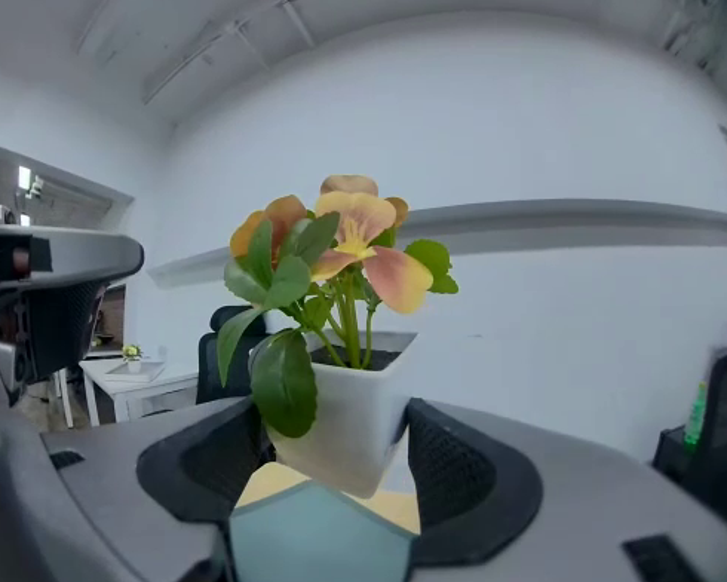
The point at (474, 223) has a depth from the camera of 0.95 m.
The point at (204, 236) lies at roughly 1.21 m from the camera.
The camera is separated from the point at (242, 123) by 1.26 m.
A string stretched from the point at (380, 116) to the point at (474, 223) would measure 0.70 m.
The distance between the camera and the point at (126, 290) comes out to 1.46 m.
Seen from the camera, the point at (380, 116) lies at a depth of 0.97 m.
